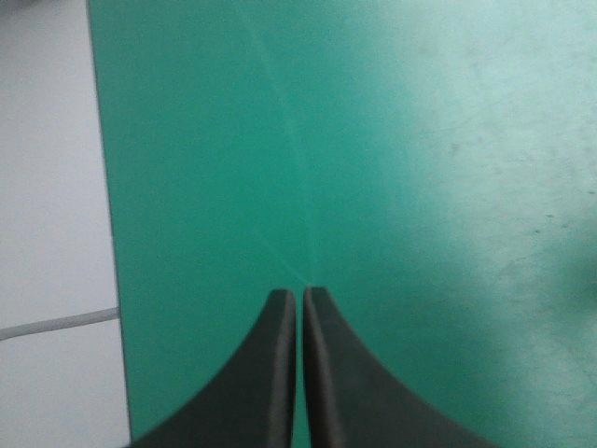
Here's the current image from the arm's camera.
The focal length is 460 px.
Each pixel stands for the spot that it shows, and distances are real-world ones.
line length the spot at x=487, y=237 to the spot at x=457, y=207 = 3.0 cm
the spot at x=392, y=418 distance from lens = 6.4 cm
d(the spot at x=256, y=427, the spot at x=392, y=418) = 1.9 cm
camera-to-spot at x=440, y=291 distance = 33.6 cm
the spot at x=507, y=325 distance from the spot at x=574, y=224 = 8.2 cm
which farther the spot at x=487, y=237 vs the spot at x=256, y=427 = The spot at x=487, y=237
